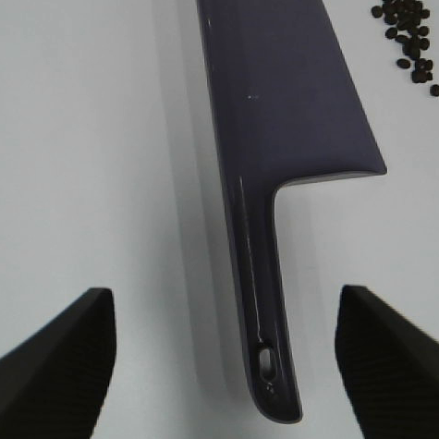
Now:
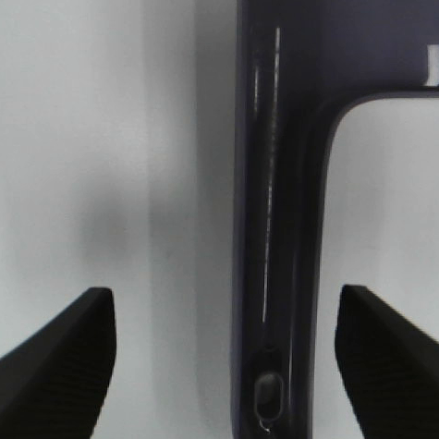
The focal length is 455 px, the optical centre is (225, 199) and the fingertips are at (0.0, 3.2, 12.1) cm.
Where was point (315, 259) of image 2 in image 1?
[280, 279]
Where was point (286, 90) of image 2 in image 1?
[246, 185]
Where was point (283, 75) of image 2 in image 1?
[243, 177]
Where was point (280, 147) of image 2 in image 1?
[249, 215]
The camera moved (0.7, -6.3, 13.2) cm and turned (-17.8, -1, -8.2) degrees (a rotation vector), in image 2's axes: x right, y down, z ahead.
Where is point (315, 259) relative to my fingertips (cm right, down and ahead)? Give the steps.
Same point in image 1: (280, 279)
Lens distortion: small
Without the rotation = (280, 279) rotated by (17.8, 1, 8.2) degrees = (286, 145)
Parallax in y = 145 - 259 = -114 px
Pixels from centre = 145 - 199 = -54 px
Depth = (focal length · move down - pixels from centre · move ahead) / parallax = (455 · (-6.3) - (-54) · 13.2) / (-114) = (-2866.5 - (-712.8)) / (-114) = -2153.7 / (-114) = 18.9 cm
Right of the camera = (x - centre x) · depth / focal length = (315 - 225) · 18.9 / 455 = 3.7 cm
Down from the camera = (y - centre y) · depth / focal length = (259 - 199) · 18.9 / 455 = 2.5 cm
Offset = (right, down, depth) - fingertips = (3.7, 2.5, 18.9) - (0.0, 3.2, 12.1) = (3.7, -0.7, 6.8) cm
Would the fingertips close on that exact spot? no
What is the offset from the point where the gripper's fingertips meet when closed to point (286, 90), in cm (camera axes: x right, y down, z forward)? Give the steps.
Same point in image 1: (246, 185)
Lens distortion: small
Without the rotation = (246, 185) rotated by (17.8, 1, 8.2) degrees = (268, 42)
Parallax in y = 42 - 90 = -48 px
Pixels from centre = 42 - 199 = -157 px
Depth = (focal length · move down - pixels from centre · move ahead) / parallax = (455 · (-6.3) - (-157) · 13.2) / (-48) = (-2866.5 - (-2072.4)) / (-48) = -794.1 / (-48) = 16.5 cm
Right of the camera = (x - centre x) · depth / focal length = (286 - 225) · 16.5 / 455 = 2.2 cm
Down from the camera = (y - centre y) · depth / focal length = (90 - 199) · 16.5 / 455 = -4.0 cm
Offset = (right, down, depth) - fingertips = (2.2, -4.0, 16.5) - (0.0, 3.2, 12.1) = (2.2, -7.2, 4.4) cm
Would the fingertips close on that exact spot? no
